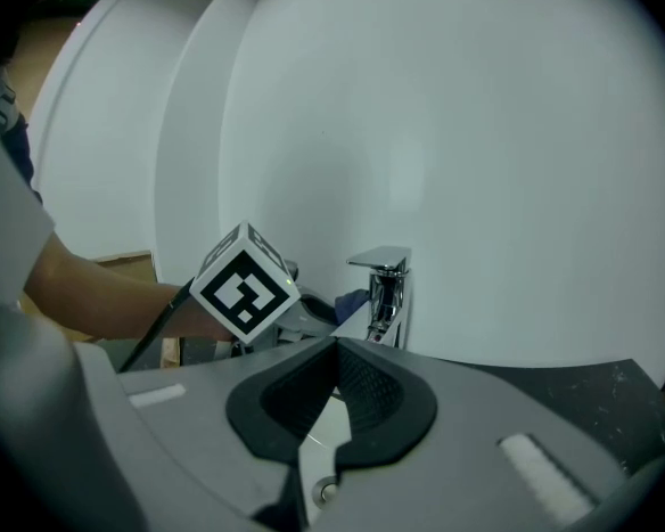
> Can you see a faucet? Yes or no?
Yes.
